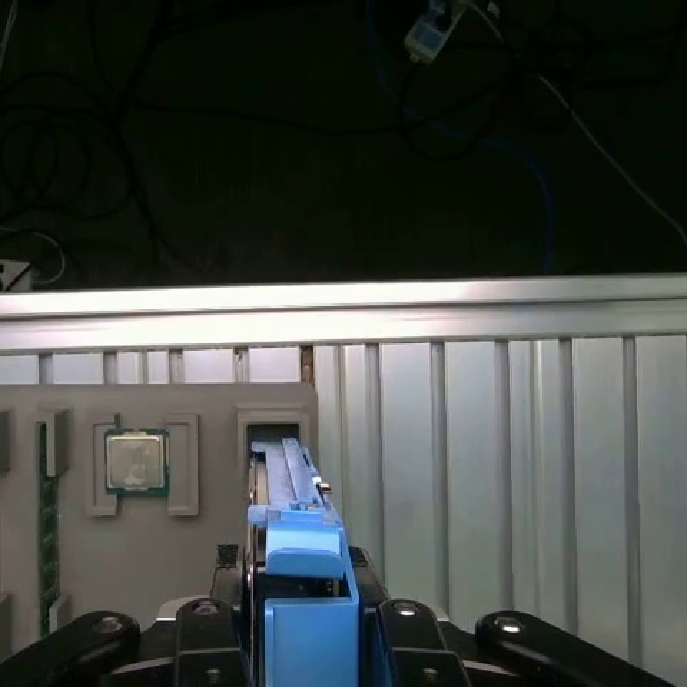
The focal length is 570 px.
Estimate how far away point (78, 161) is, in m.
1.16
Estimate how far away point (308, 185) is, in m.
1.17
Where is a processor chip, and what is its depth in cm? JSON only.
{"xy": [136, 454], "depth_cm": 32.4}
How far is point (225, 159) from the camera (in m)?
1.16
